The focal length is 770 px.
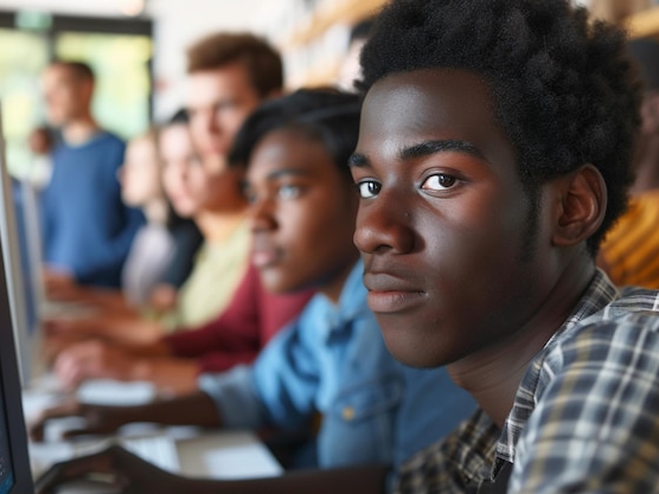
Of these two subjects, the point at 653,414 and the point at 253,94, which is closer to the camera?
the point at 653,414

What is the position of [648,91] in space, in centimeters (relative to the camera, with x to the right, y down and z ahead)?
(68, -33, 165)

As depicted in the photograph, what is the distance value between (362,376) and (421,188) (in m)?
0.55

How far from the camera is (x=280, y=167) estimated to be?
4.19 ft

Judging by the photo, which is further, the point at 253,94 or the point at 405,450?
the point at 253,94

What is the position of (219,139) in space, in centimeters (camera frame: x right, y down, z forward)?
(-32, -31, 223)

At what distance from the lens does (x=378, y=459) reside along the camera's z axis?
3.59ft

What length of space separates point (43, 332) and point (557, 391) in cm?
193

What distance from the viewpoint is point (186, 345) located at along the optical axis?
80.2 inches

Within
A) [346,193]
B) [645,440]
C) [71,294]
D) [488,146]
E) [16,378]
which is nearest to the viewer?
[645,440]

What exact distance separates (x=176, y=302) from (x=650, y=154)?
1.61 meters

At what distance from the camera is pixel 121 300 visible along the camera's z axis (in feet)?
9.56

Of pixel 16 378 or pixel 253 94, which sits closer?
pixel 16 378

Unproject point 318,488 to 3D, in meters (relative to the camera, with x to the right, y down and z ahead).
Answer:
(-0.01, 0.31, 0.98)

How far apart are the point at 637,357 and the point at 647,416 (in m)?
0.04

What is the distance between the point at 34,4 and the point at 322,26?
250 cm

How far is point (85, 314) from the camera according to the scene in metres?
2.71

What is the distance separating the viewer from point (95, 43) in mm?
3959

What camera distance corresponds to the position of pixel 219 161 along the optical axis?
7.27 feet

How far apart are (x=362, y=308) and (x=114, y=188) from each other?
2.67m

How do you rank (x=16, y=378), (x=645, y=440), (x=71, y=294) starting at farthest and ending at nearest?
(x=71, y=294) > (x=16, y=378) > (x=645, y=440)

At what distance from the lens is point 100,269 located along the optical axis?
3.45m

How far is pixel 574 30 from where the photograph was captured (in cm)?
65
